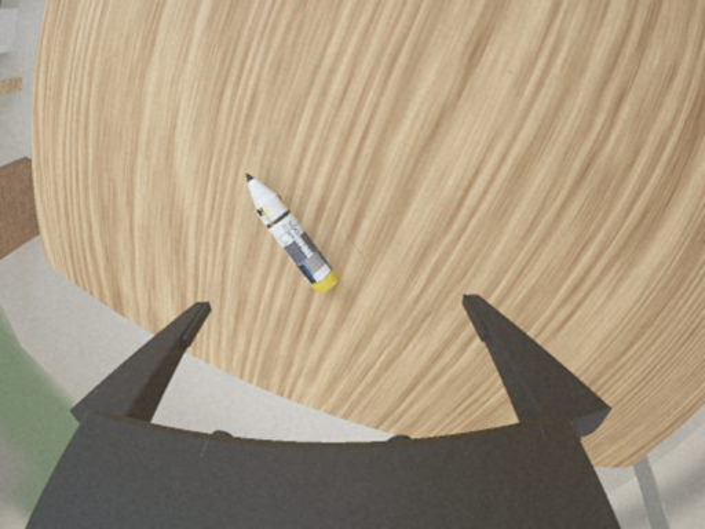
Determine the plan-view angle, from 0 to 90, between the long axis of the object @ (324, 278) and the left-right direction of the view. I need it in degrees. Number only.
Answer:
57
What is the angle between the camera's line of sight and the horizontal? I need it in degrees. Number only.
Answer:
59
